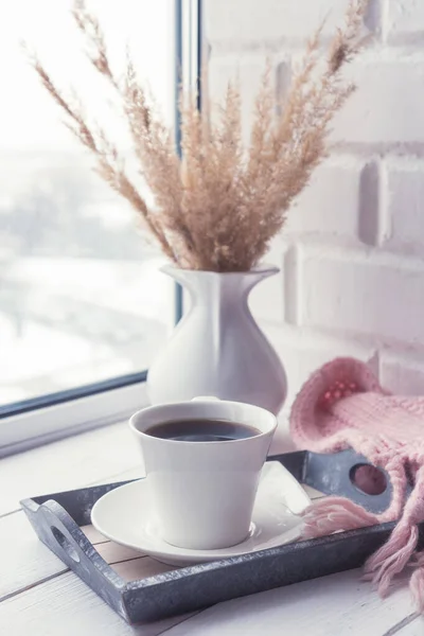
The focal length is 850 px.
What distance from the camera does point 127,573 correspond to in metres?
0.57

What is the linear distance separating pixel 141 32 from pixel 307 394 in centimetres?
49

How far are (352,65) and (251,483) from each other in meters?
0.47

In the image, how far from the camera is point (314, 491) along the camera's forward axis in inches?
28.6

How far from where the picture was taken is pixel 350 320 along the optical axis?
2.93 feet

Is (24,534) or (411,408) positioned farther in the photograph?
(411,408)

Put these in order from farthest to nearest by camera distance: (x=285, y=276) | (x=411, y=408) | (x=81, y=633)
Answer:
(x=285, y=276), (x=411, y=408), (x=81, y=633)

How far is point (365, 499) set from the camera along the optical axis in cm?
67

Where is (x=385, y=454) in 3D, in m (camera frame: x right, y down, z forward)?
(0.13, 0.10, 0.65)

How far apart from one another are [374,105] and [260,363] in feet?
0.92

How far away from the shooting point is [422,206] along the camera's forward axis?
0.81 m

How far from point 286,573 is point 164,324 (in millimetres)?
560

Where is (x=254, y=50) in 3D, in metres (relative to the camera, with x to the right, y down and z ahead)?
(0.05, -0.29, 0.93)

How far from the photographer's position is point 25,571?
23.0 inches

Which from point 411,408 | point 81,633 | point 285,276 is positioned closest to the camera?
point 81,633

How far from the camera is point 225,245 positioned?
79 centimetres

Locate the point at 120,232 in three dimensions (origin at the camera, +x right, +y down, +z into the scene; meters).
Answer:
(-0.11, -0.10, 1.04)

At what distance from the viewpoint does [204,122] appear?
2.68ft

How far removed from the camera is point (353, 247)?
88 centimetres

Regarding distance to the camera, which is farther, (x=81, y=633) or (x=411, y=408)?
(x=411, y=408)

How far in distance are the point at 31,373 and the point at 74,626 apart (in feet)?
1.55

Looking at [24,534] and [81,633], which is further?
[24,534]

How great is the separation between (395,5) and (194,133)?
23cm
